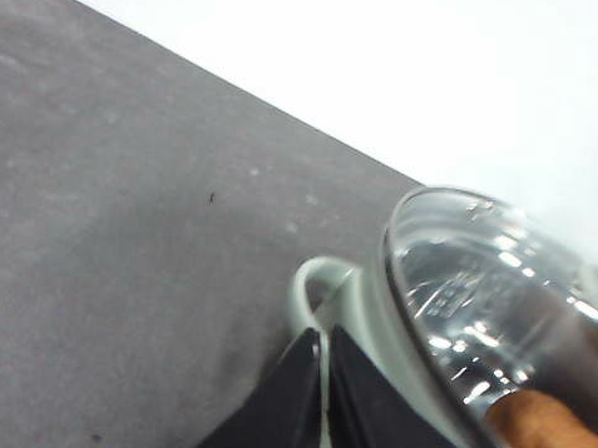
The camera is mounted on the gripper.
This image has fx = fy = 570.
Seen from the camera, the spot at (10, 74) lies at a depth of 51 centimetres.
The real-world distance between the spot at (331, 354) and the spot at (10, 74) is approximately 50 centimetres.
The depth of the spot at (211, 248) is 45 centimetres.
